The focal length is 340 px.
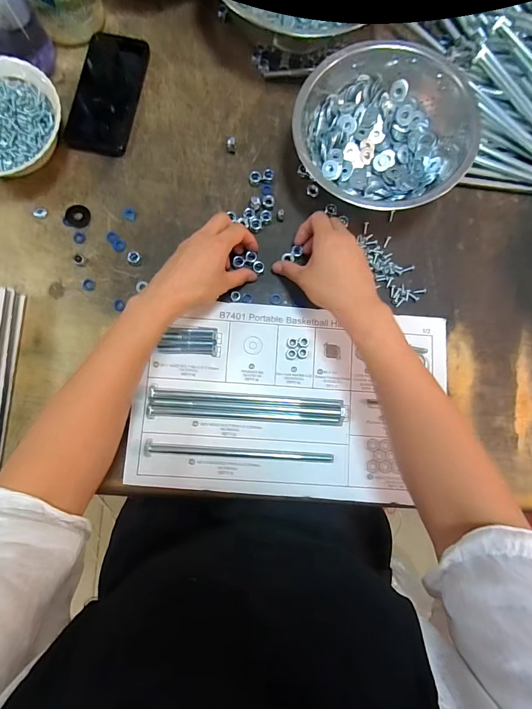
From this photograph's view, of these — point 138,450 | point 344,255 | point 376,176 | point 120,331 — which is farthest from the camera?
point 376,176

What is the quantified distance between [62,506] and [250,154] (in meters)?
0.459

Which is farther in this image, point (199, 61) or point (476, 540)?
point (199, 61)

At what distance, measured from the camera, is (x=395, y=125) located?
44.9 centimetres

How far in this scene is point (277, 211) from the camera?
0.445 meters

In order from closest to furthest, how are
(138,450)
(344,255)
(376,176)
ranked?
(344,255)
(138,450)
(376,176)

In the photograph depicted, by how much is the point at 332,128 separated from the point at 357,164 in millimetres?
55

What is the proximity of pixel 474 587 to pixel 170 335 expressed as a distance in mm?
366

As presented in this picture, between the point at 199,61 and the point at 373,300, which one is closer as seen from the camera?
the point at 373,300

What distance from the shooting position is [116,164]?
450mm

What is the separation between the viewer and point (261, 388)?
42.0cm

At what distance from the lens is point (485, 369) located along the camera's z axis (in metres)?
0.444

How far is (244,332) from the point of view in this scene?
0.429m

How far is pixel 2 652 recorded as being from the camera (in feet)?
0.683

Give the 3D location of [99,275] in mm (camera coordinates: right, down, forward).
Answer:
(-210, -99, 433)

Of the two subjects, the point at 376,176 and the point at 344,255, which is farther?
the point at 376,176

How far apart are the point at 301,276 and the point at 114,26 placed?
0.457 meters

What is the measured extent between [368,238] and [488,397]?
25.6 cm

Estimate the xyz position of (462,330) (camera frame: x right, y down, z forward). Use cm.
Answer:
(25.4, -3.1, 44.5)

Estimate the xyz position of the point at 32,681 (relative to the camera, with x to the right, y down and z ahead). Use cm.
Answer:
(-13.1, 18.3, 19.3)

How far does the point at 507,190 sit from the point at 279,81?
0.348 metres

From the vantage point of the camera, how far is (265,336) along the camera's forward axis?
0.429 metres

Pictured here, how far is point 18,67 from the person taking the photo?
1.331ft
